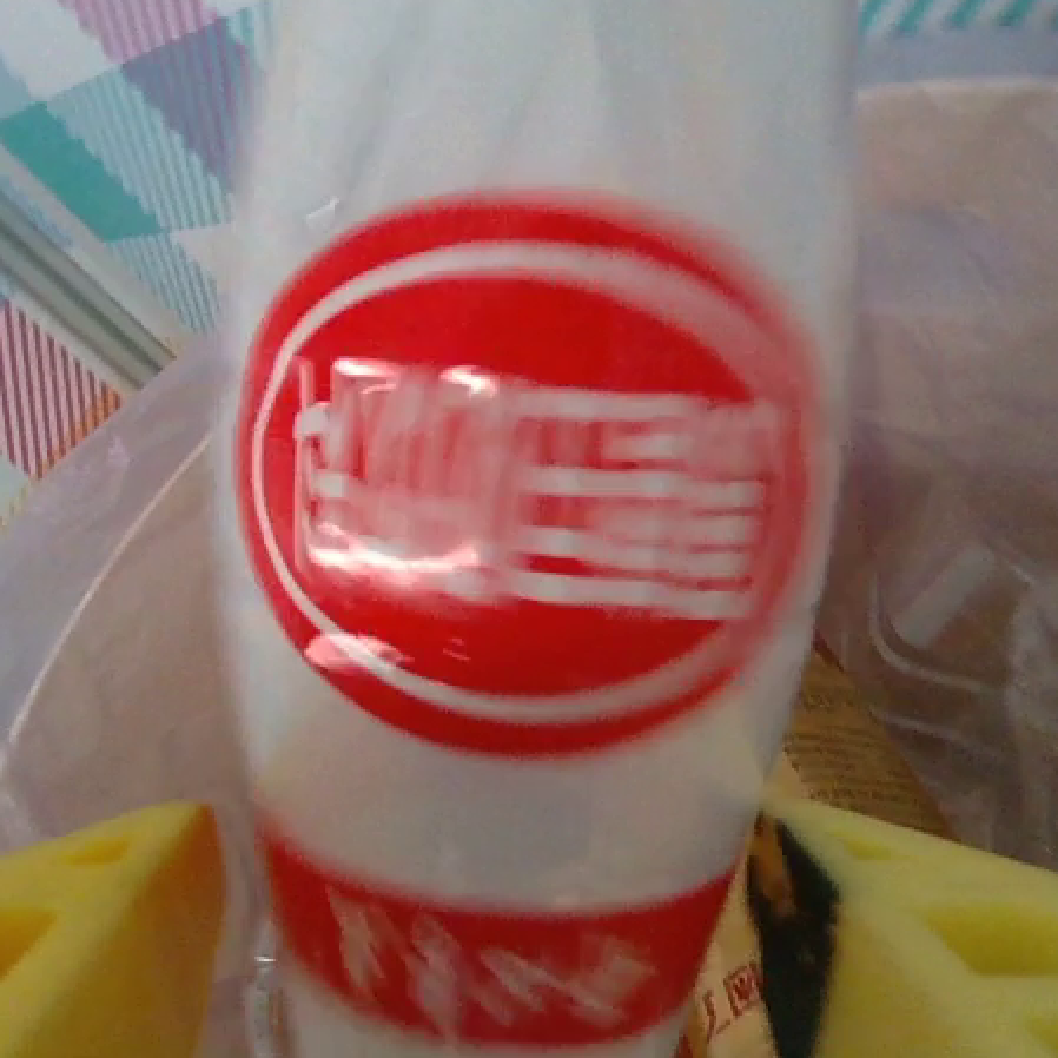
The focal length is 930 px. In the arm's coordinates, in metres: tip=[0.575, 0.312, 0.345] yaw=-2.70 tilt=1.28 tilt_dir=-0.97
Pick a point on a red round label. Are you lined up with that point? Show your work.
Red round label: pixel (526, 521)
Where the gripper would land, going straight down: (484, 849)
Error right in the picture ≈ 0.022 m
Error up in the picture ≈ 0.005 m
Picture right, in the arm's axes = (cos(yaw), sin(yaw)) = (cos(-2.70), sin(-2.70)) = (-0.904, -0.427)
Picture up, in the arm's axes = (-sin(yaw), cos(yaw)) = (0.427, -0.904)
Move = error right × picture right + error up × picture up = 0.022 × (-0.904, -0.427) + 0.005 × (0.427, -0.904) = (-0.018, -0.014) m
New position = tip + move = (0.575, 0.312) + (-0.018, -0.014) = (0.557, 0.298) m
Distance to move = √((-0.018)² + (-0.014)²) = 0.023 m
Lined up (within 0.02 m)? 0.023 ≥ 0.02, so no
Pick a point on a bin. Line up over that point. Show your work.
Bin: pixel (1012, 380)
Where the gripper would land, going straight down: (484, 849)
Error right in the picture ≈ 0.086 m
Error up in the picture ≈ 0.119 m
Picture right, in the arm's axes = (cos(yaw), sin(yaw)) = (cos(-2.70), sin(-2.70)) = (-0.904, -0.427)
Picture up, in the arm's axes = (-sin(yaw), cos(yaw)) = (0.427, -0.904)
Move = error right × picture right + error up × picture up = 0.086 × (-0.904, -0.427) + 0.119 × (0.427, -0.904) = (-0.027, -0.144) m
New position = tip + move = (0.575, 0.312) + (-0.027, -0.144) = (0.548, 0.168) m
Distance to move = √((-0.027)² + (-0.144)²) = 0.147 m
Already lined up (within 0.02 m)? 0.147 ≥ 0.02, so no
